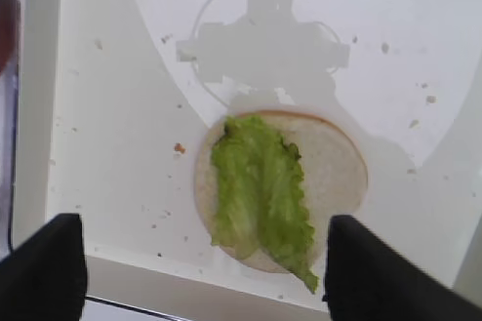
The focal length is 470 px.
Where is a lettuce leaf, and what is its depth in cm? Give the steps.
Location: (261, 210)
Edge pixels: (218, 209), (301, 202)
Span in the image = √((301 − 218)² + (209 − 202)²) = 83 px
Real span ≈ 4.4 cm
Depth = focal length × real span / span in the image = 470 × 4.4 / 83 = 24.9 cm
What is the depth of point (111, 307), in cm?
27.1
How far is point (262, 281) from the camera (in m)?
0.281
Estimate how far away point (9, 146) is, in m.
0.262
